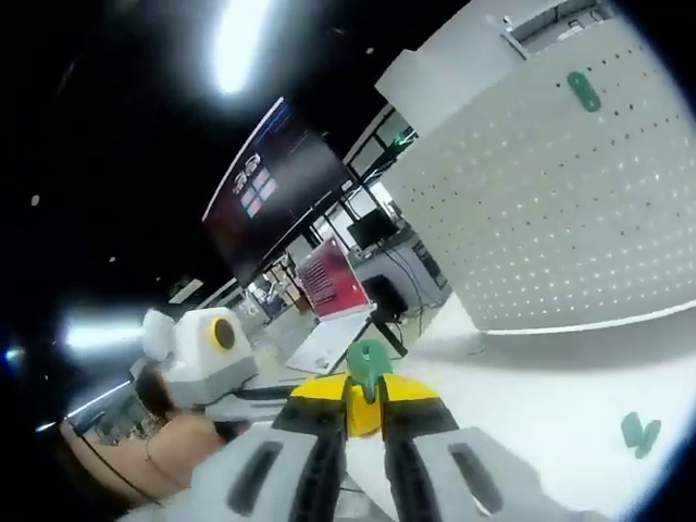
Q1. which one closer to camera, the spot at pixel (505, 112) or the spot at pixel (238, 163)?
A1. The spot at pixel (505, 112).

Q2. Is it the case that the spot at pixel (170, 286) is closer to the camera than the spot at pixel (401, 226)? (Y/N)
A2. N.

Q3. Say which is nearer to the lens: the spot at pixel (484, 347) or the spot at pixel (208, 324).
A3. The spot at pixel (208, 324).

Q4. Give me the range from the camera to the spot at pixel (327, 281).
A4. 77.6 cm.

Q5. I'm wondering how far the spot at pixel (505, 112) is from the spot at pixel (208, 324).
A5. 34.2 cm.

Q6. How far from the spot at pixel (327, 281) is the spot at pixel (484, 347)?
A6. 53.9 cm.

